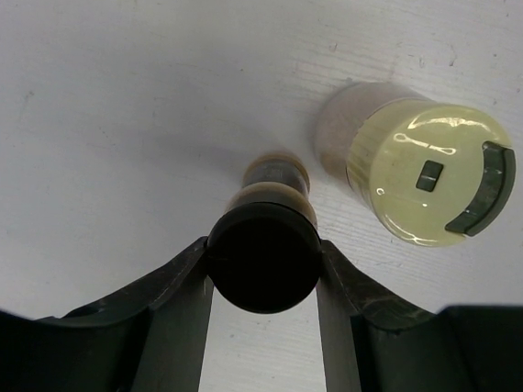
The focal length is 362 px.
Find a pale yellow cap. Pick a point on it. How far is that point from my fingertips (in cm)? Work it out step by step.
Where the fingertips would meet: at (265, 246), depth ~ 14.9 cm
Pale yellow cap: at (431, 175), depth ~ 11.2 cm
Ahead = object depth - fingertip depth = 11.2 - 14.9 = -3.7 cm
Right of the fingertips ~ 5.3 cm
Down from the fingertips ~ -2.6 cm
Distance = sqrt(ahead**2 + right**2 + down**2) = sqrt((-3.7)**2 + 5.3**2 + (-2.6)**2) = 7.0 cm
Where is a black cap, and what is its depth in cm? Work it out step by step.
Pixel: (264, 256)
Edges: (208, 257), (320, 257)
Size in the image = 320 - 208 = 112 px
Real size ~ 3.9 cm
Depth = focal length * real size / size in the image = 362 * 3.9 / 112 = 12.6 cm
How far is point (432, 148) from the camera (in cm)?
11.0
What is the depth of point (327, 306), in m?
0.112
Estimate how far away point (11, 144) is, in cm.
21.7
